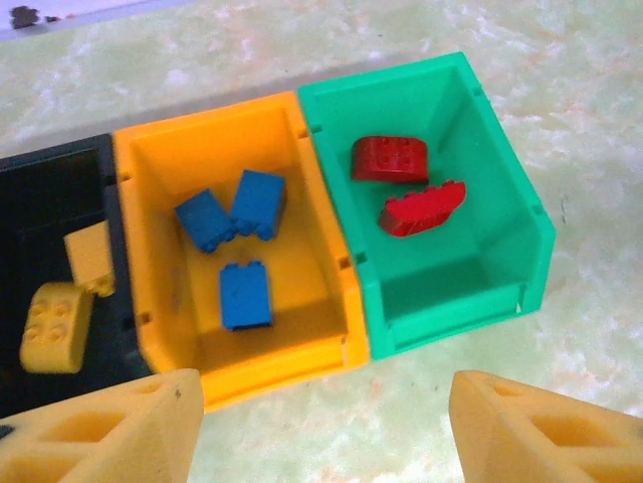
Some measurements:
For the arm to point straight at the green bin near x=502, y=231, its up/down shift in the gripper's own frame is 53 millimetres down.
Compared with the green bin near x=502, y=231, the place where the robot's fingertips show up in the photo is lower.
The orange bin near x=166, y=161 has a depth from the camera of 276 millimetres.
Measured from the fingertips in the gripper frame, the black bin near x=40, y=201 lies 206 millimetres left, 39 millimetres down and 186 millimetres forward.
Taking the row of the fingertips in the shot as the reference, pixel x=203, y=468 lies below it.
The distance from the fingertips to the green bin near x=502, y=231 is 215 millimetres.
